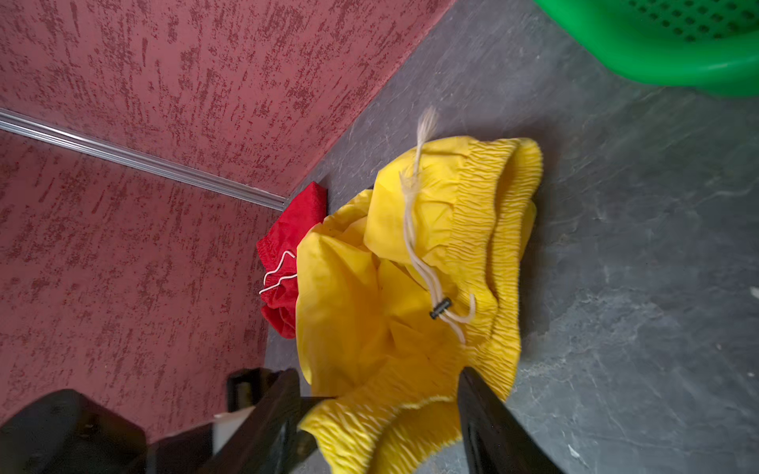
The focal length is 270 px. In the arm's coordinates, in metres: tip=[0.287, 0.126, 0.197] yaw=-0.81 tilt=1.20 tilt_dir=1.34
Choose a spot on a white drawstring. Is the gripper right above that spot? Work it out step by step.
White drawstring: pixel (409, 181)
Going straight down, the gripper lands at: (579, 368)
Offset right in the picture ≈ -0.095 m
Offset up in the picture ≈ 0.180 m
Picture right, in the arm's axes = (cos(yaw), sin(yaw)) = (cos(-0.81), sin(-0.81)) = (0.689, -0.724)
Picture up, in the arm's axes = (-sin(yaw), cos(yaw)) = (0.724, 0.689)
Move = offset right × picture right + offset up × picture up = -0.095 × (0.689, -0.724) + 0.180 × (0.724, 0.689) = (0.065, 0.193) m
Goal = tip + move = (0.287, 0.126) + (0.065, 0.193) = (0.352, 0.319) m
Length of the move = √(0.065² + 0.193²) = 0.204 m
Lined up (within 0.02 m)? 0.204 ≥ 0.02, so no
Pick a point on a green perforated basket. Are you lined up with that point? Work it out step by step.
Green perforated basket: pixel (644, 27)
Going straight down, the gripper lands at: (579, 368)
Offset right in the picture ≈ 0.109 m
Offset up in the picture ≈ 0.222 m
Picture right, in the arm's axes = (cos(yaw), sin(yaw)) = (cos(-0.81), sin(-0.81)) = (0.689, -0.724)
Picture up, in the arm's axes = (-sin(yaw), cos(yaw)) = (0.724, 0.689)
Move = offset right × picture right + offset up × picture up = 0.109 × (0.689, -0.724) + 0.222 × (0.724, 0.689) = (0.236, 0.074) m
Goal = tip + move = (0.287, 0.126) + (0.236, 0.074) = (0.523, 0.200) m
Length of the move = √(0.236² + 0.074²) = 0.247 m
Lined up (within 0.02 m)? 0.247 ≥ 0.02, so no
